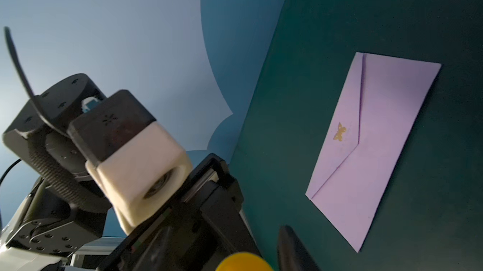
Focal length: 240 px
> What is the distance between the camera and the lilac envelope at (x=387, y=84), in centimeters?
30.1 cm
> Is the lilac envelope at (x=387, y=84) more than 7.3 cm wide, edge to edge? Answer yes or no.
yes
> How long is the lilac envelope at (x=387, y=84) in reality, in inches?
8.6 in
